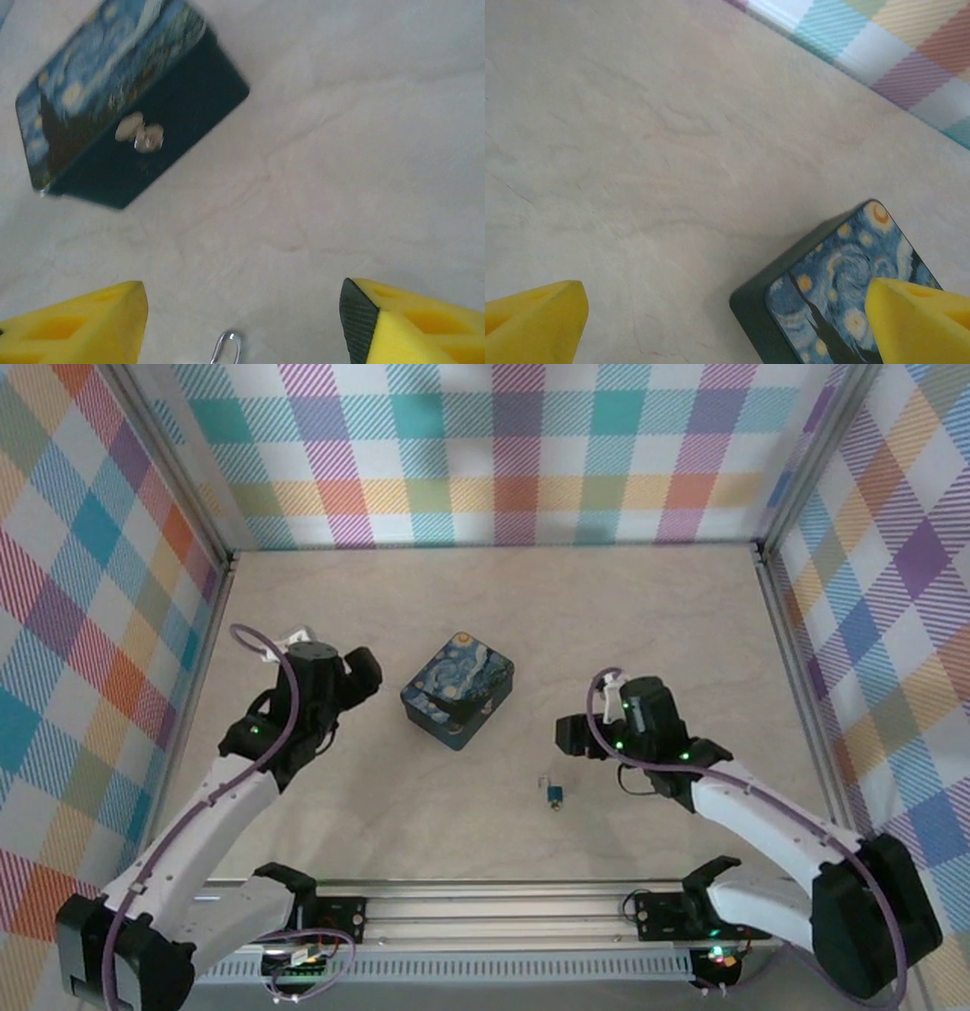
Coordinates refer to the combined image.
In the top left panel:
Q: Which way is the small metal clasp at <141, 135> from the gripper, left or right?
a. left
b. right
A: a. left
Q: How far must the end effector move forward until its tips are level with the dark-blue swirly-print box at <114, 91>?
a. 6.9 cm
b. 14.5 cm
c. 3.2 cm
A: b. 14.5 cm
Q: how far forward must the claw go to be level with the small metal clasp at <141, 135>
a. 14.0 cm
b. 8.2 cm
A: a. 14.0 cm
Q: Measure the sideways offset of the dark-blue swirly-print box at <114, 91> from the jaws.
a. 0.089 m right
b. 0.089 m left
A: b. 0.089 m left
